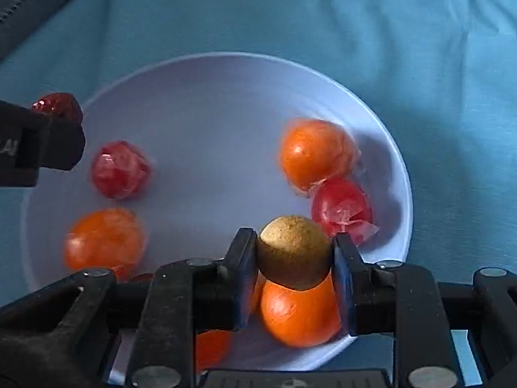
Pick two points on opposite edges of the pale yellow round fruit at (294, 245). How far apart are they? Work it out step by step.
Actual size ≈ 2.1 cm
Endpoints: (294, 216), (294, 288)
Apparent size = 288 - 216 = 72 px
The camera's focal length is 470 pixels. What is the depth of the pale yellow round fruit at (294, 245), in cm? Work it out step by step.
Depth = focal length · actual size / apparent size = 470 · 2.1 / 72 = 13.7 cm
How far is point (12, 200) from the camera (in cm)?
24.2
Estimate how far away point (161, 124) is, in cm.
27.1
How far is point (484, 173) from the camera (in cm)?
26.0
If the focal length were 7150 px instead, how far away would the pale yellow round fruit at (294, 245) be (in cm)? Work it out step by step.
Depth = focal length · actual size / apparent size = 7150 · 2.1 / 72 = 208.5 cm
